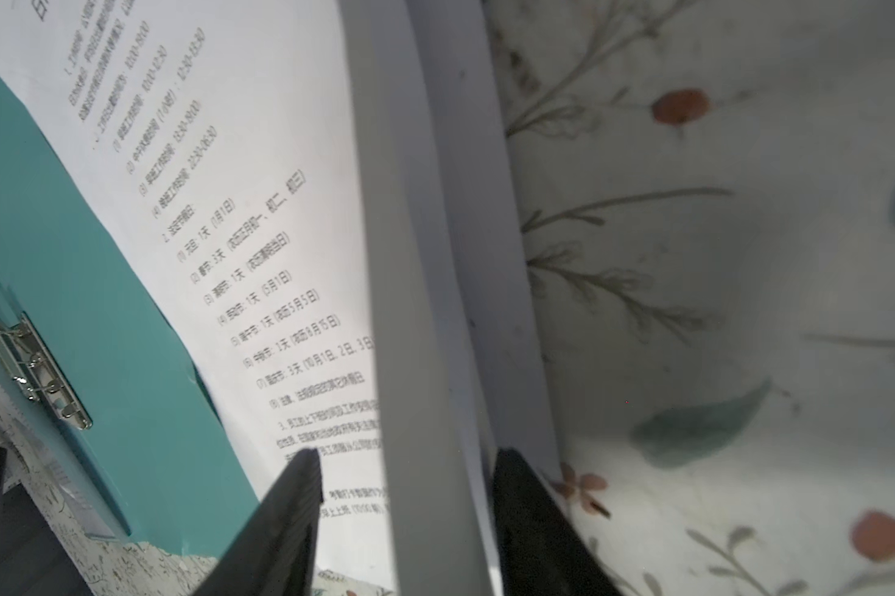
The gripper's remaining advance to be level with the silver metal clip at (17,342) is 18.4 cm.
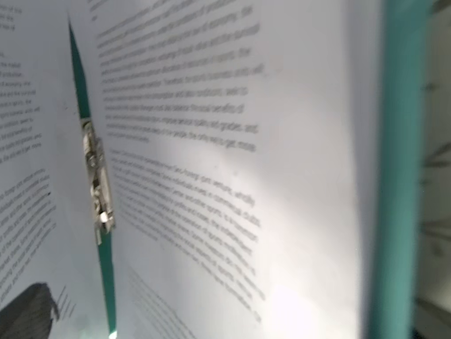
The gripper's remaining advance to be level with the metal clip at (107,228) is 12.1 cm.
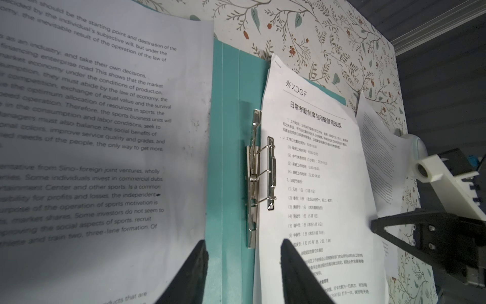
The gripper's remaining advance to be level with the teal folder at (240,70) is 15.1 cm.
